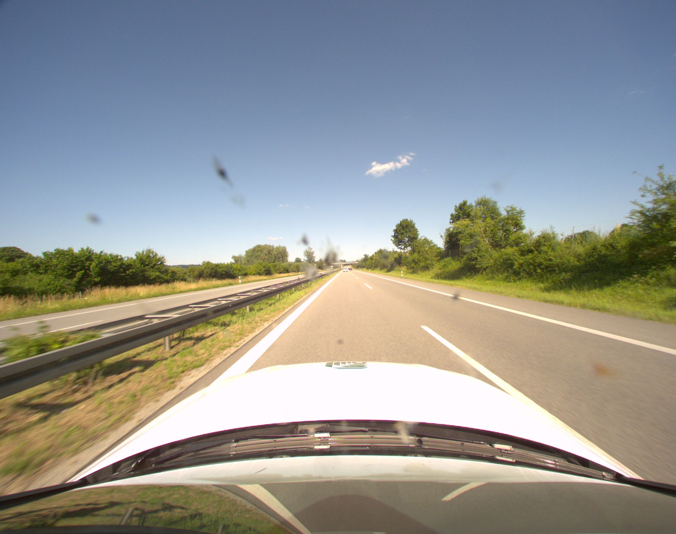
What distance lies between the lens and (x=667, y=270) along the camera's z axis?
9.90 meters

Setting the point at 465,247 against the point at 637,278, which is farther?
the point at 465,247

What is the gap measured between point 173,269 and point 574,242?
150 ft

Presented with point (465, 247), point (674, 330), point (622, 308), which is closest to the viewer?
point (674, 330)

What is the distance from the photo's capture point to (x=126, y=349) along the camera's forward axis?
3.51 metres

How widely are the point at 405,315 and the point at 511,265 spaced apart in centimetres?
1581

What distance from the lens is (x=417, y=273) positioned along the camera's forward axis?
136 feet

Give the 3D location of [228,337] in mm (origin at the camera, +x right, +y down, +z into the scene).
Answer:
(-2533, 1571, 5590)

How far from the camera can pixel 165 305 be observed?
42.5 feet

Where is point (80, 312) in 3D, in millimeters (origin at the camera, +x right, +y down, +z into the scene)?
(-12812, 2271, 12336)

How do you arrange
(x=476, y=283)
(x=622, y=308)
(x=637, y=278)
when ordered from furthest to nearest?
(x=476, y=283) > (x=637, y=278) > (x=622, y=308)

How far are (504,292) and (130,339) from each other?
15.8 metres

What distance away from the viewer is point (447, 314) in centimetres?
800

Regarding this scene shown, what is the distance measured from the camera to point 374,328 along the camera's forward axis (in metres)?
6.28

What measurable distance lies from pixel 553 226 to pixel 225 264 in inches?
1985

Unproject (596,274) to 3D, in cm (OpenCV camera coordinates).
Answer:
(1246, 45, 1240)

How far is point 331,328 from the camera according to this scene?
20.7 feet

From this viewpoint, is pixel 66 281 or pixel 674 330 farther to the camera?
pixel 66 281

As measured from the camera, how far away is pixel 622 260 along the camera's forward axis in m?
11.4

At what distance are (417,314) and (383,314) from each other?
1074mm

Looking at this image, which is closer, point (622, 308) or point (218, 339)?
point (218, 339)

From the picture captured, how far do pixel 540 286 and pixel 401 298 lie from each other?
9.20 meters

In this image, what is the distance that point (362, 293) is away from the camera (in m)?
14.8
